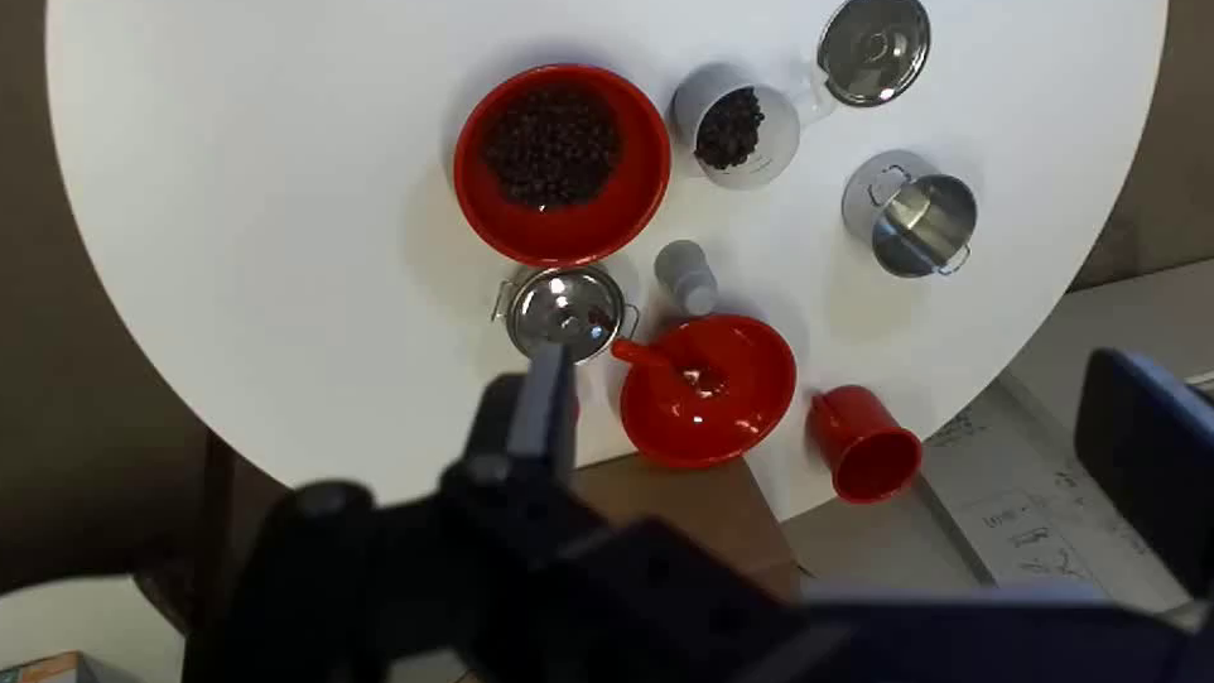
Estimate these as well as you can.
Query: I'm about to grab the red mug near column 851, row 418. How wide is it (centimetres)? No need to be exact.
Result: 8 centimetres.
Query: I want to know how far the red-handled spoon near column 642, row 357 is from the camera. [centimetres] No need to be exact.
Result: 77 centimetres.
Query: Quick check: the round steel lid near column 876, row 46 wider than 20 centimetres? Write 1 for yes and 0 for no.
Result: 0
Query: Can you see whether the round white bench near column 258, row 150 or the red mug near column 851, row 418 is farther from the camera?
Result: The red mug.
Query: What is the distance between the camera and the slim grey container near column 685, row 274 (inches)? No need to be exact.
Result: 30 inches.
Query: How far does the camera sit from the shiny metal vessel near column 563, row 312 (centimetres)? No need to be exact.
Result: 75 centimetres.
